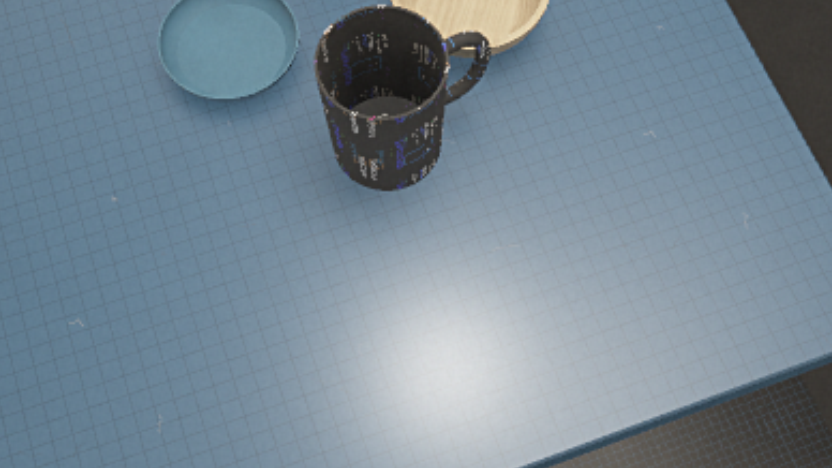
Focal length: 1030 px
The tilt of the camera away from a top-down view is 25 deg.
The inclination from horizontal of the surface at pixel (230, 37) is 0 deg.
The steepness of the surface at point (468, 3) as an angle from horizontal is 0 deg.
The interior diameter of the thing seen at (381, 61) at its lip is 0.077 m.
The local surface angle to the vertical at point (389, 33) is 2 deg.
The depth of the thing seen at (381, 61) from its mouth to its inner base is 0.095 m.
